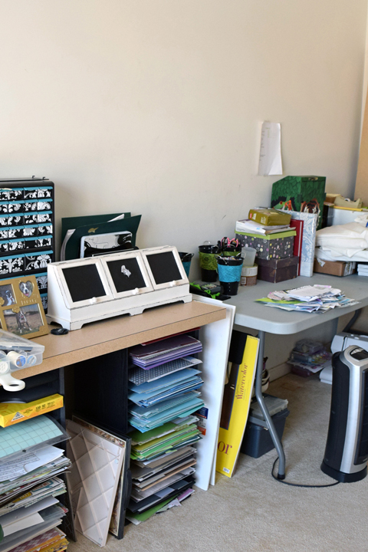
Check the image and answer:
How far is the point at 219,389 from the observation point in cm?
208

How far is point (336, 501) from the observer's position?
210 cm

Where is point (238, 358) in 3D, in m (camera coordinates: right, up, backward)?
(0.23, -0.35, -2.22)

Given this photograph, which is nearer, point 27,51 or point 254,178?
point 27,51

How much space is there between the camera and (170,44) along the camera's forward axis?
2.22m

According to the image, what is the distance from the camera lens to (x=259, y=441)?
2365 millimetres

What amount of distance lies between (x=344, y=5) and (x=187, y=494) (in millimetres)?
3066

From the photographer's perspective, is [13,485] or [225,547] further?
[225,547]

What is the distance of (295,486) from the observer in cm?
220

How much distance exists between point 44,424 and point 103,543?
54cm

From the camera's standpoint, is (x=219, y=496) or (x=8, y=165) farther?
(x=219, y=496)

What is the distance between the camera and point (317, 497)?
2119 millimetres

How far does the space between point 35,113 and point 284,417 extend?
172 centimetres

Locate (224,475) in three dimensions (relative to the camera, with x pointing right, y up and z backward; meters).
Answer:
(0.18, -0.87, -2.26)

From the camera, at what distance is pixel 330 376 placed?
3.26 meters

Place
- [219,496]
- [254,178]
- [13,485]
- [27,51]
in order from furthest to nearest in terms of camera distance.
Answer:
[254,178] → [219,496] → [27,51] → [13,485]

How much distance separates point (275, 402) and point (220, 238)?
0.86m

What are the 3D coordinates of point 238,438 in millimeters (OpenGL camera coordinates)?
(231, -692, -2213)

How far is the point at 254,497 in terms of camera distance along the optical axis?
2.10 metres

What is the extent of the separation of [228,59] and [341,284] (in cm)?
124

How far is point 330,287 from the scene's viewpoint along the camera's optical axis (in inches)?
94.5

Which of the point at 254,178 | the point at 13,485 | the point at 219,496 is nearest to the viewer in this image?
the point at 13,485

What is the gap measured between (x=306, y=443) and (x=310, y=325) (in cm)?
83
